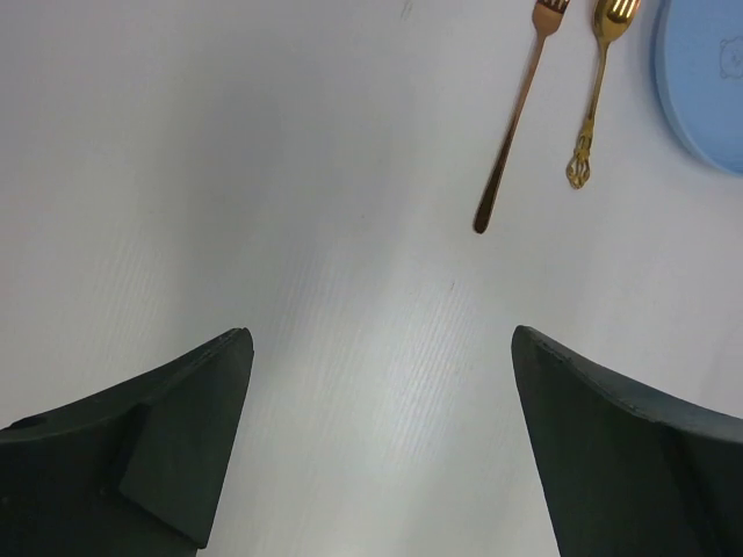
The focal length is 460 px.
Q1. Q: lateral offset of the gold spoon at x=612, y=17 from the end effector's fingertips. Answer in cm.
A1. right: 17.0

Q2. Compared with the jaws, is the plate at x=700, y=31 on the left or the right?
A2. right

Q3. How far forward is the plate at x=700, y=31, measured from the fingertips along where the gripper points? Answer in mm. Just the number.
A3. 307

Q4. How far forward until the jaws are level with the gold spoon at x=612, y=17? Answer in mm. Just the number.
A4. 283

